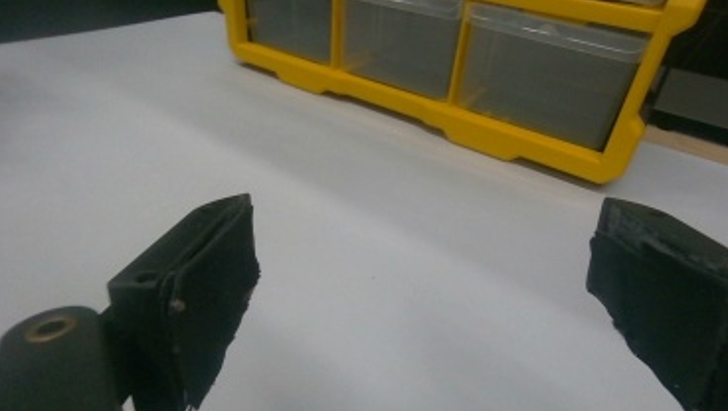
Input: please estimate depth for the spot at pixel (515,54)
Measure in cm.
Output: That's 29.4 centimetres.
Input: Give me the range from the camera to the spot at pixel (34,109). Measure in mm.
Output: Roughly 353 millimetres from the viewpoint.
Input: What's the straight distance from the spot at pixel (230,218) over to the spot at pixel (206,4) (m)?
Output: Somewhere around 0.673 metres.
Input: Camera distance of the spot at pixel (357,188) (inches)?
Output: About 11.2 inches.
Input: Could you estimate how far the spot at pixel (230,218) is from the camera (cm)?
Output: I'd say 8.6 centimetres.
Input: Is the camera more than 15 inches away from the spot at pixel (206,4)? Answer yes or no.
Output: yes
